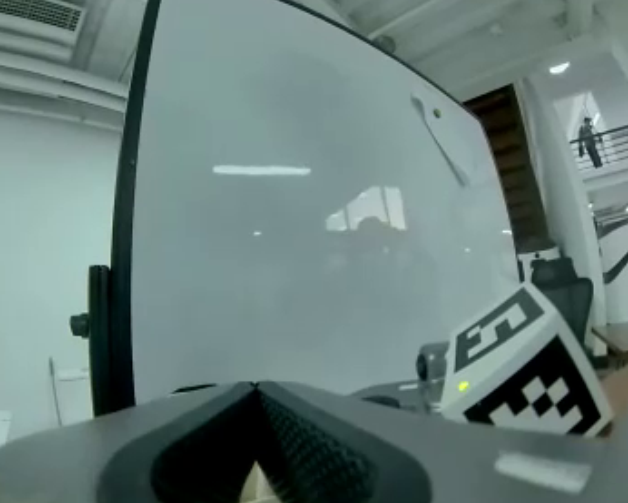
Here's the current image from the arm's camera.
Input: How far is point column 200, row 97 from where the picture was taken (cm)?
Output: 30.3 cm
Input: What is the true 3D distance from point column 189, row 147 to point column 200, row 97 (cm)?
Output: 8.2 cm
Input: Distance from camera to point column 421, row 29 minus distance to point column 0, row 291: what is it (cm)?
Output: 68.5 cm
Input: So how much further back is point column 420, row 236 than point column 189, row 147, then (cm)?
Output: 25.7 cm
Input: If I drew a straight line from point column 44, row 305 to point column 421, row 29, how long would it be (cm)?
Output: 322.8 cm
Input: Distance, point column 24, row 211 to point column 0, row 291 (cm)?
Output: 55.5 cm
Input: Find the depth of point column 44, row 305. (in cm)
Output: 119.1 cm
